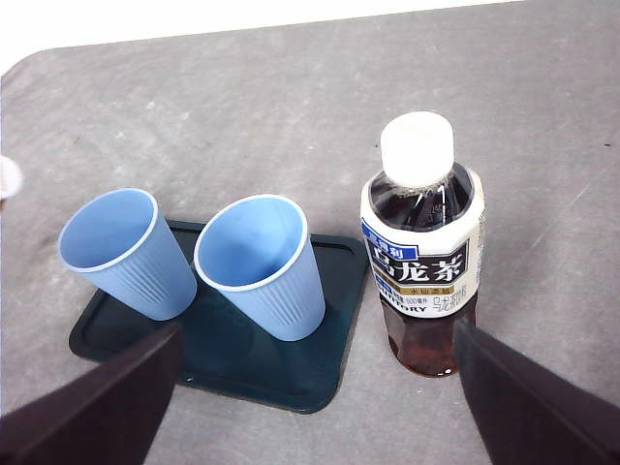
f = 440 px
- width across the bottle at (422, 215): 2.2 in.
